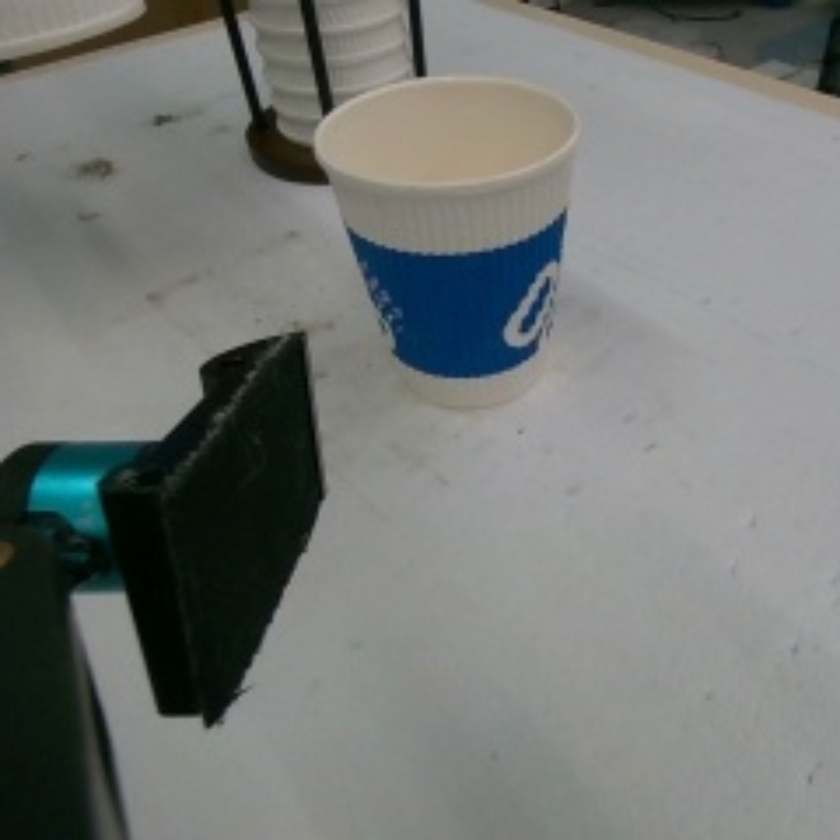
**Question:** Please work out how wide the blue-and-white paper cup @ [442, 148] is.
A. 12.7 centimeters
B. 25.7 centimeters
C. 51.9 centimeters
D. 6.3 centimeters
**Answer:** D

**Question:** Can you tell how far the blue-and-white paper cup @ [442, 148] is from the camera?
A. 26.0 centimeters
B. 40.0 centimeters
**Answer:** A

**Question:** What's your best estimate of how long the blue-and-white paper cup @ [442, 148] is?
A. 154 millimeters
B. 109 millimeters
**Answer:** B

